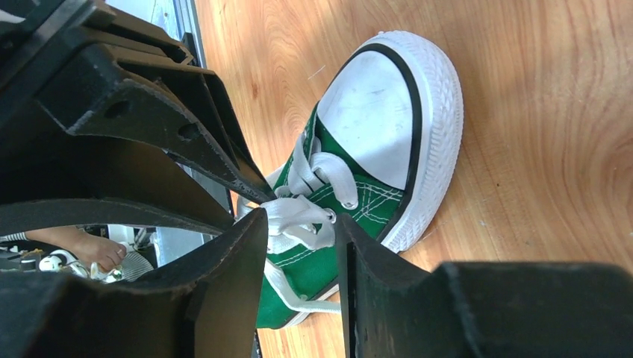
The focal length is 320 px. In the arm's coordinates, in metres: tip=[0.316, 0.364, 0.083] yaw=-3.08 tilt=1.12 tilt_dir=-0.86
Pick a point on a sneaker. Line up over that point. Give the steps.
Sneaker: pixel (368, 169)
Going straight down, the gripper lands at: (394, 201)
Error right in the image ≈ 0.016 m (as if seen from straight overhead; perspective puts the point's pixel left of the landing spot)
Error up in the image ≈ 0.021 m
Image right, in the arm's axes = (cos(yaw), sin(yaw)) = (cos(-3.08), sin(-3.08)) = (-0.998, -0.062)
Image up, in the arm's axes = (-sin(yaw), cos(yaw)) = (0.062, -0.998)
Move = error right × image right + error up × image up = 0.016 × (-0.998, -0.062) + 0.021 × (0.062, -0.998) = (-0.015, -0.022) m
New position = tip + move = (0.316, 0.364) + (-0.015, -0.022) = (0.301, 0.342) m
Distance to move = √((-0.015)² + (-0.022)²) = 0.027 m
Already lined up (within 0.02 m)? 0.027 ≥ 0.02, so no
